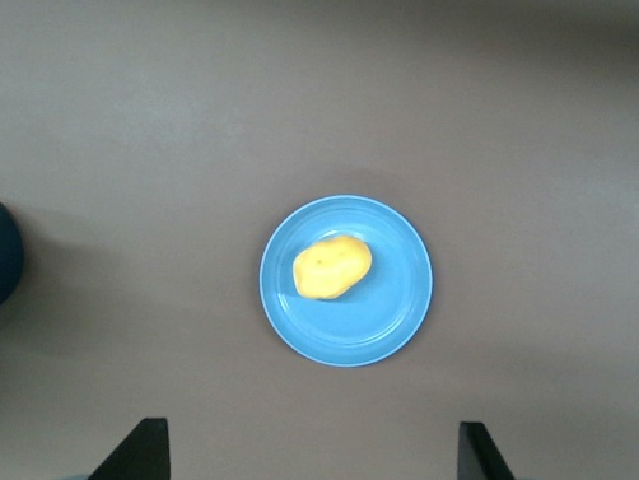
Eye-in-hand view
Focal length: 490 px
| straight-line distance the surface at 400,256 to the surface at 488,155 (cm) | 15.7 |
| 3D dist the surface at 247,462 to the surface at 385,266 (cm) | 30.0 |
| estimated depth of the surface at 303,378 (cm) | 60.1 |
